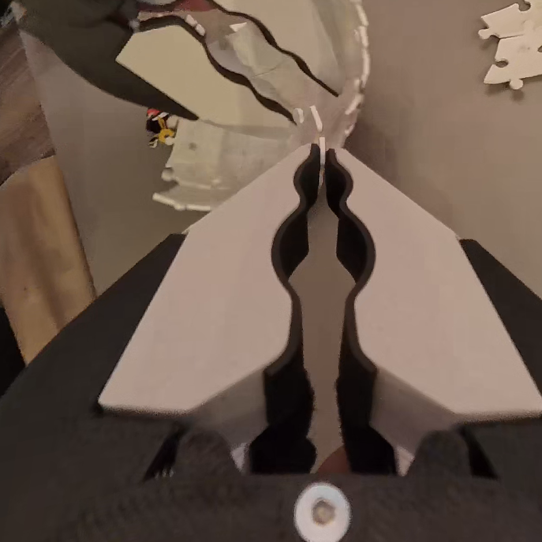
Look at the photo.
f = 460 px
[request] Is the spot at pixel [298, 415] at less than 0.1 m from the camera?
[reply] no
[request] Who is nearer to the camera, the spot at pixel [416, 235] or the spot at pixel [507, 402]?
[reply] the spot at pixel [507, 402]
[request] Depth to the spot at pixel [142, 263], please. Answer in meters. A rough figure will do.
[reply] 0.09 m
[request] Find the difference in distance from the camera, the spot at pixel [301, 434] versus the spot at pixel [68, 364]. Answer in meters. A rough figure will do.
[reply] 0.14 m
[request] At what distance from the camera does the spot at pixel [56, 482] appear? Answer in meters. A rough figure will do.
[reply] 0.06 m
